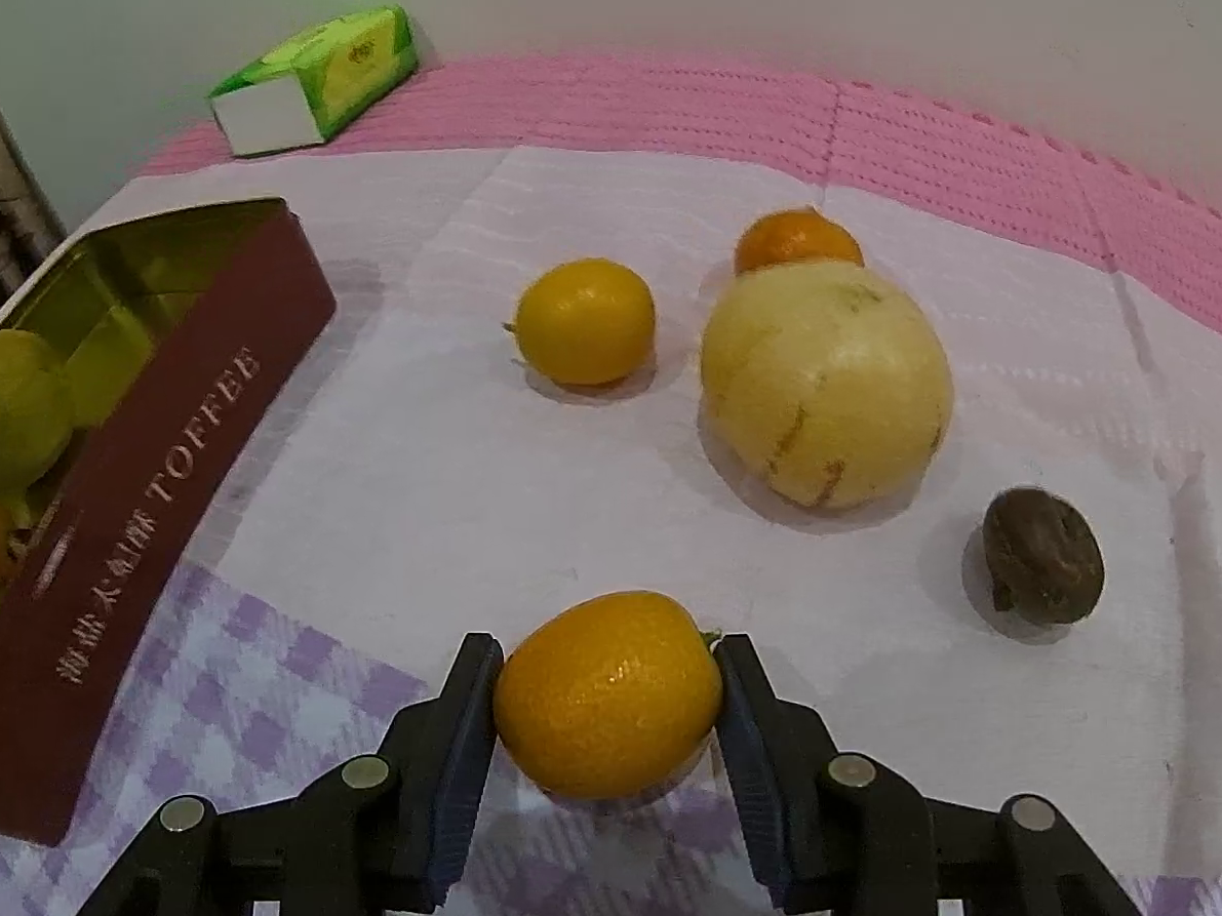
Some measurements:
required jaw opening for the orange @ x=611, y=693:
3.7 cm.
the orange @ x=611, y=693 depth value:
9.4 cm.
